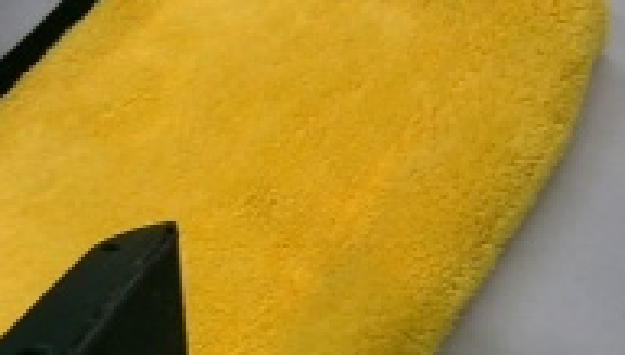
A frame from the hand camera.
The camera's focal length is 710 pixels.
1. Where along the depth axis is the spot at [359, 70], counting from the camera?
Roughly 18.1 centimetres.
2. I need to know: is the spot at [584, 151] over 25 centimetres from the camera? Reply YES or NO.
NO.
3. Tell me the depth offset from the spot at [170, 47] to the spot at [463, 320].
Roughly -5.6 centimetres.
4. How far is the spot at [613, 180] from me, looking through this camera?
Roughly 16.1 centimetres.
